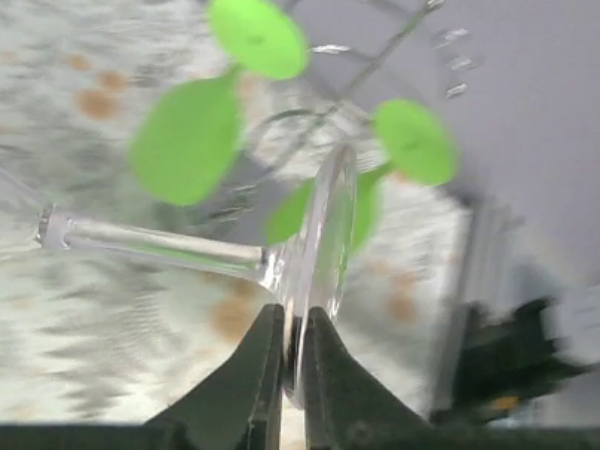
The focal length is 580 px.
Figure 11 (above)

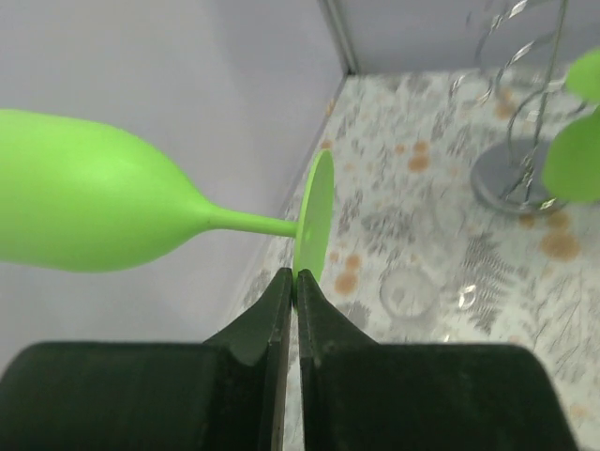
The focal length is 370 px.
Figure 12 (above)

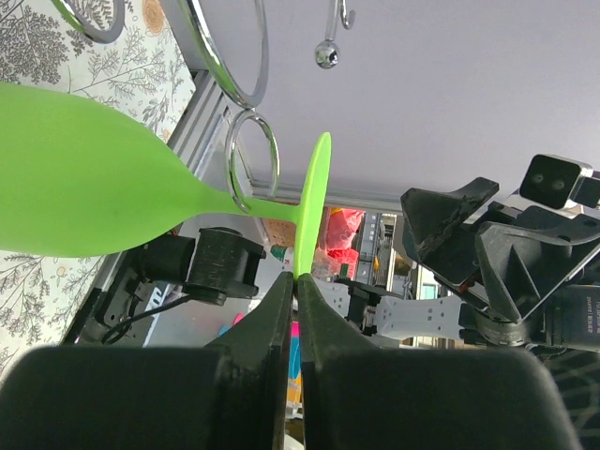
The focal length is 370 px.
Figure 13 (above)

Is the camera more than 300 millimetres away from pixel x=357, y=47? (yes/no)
Yes
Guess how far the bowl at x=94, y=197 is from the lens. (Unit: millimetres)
~151 millimetres
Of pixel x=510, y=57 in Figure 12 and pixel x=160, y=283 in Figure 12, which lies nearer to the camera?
Pixel x=160, y=283 in Figure 12
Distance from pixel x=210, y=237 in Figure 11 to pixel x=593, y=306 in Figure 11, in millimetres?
~381 millimetres
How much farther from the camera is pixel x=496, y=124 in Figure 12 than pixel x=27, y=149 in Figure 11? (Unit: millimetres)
114 millimetres
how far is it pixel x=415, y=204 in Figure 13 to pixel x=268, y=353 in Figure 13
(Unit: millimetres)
~232 millimetres
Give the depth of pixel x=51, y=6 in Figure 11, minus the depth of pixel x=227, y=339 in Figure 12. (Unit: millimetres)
558 millimetres
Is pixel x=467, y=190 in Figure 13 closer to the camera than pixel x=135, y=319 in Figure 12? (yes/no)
Yes
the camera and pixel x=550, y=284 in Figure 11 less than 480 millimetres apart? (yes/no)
No
